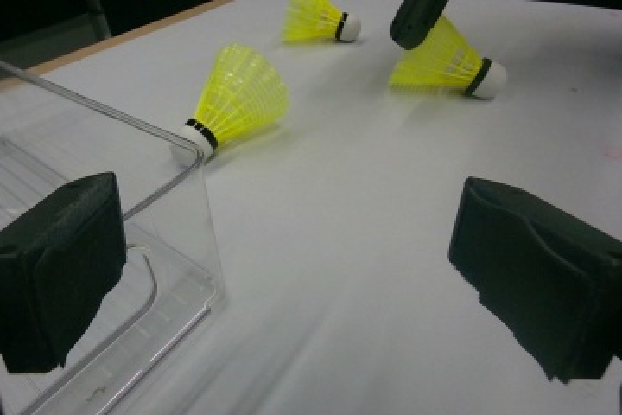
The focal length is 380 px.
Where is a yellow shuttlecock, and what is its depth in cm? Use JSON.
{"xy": [244, 99], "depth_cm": 25.3}
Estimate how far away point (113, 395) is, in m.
0.143
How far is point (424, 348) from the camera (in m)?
0.151
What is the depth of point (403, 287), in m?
0.173
